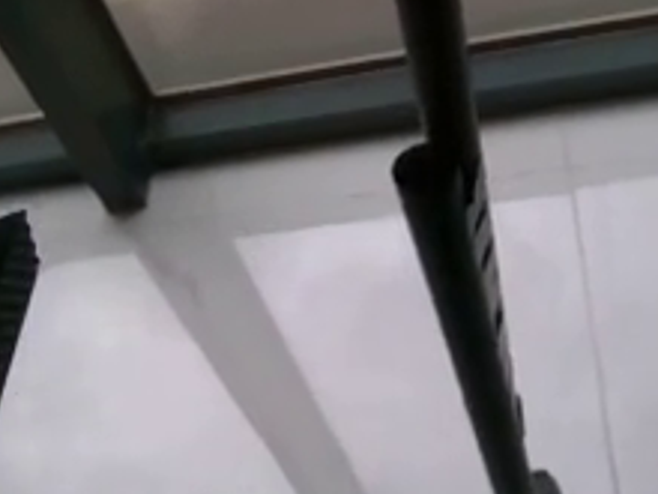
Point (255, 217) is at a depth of 4.5 feet.
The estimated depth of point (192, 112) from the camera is 4.7 feet.
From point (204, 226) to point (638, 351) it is 2.0 feet.
